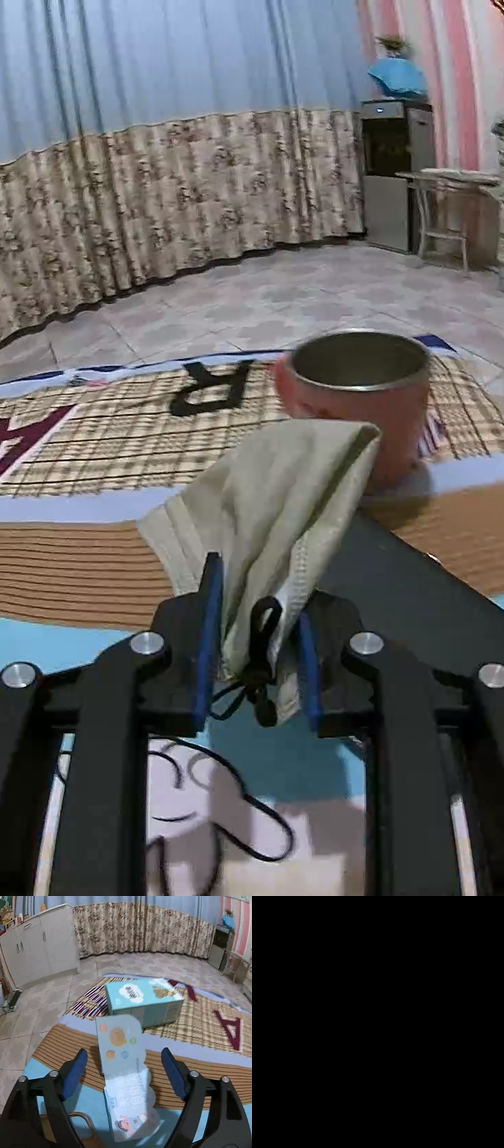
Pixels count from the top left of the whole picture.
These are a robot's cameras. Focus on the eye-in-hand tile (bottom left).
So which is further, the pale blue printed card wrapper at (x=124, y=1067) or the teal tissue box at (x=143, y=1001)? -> The teal tissue box.
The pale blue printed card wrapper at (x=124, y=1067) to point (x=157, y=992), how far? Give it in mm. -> Roughly 115 millimetres.
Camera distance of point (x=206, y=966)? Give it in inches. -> Roughly 71.6 inches.
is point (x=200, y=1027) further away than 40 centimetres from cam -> No.
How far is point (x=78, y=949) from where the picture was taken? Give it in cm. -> Roughly 153.7 centimetres.
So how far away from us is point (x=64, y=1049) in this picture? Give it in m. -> Roughly 0.152 metres.
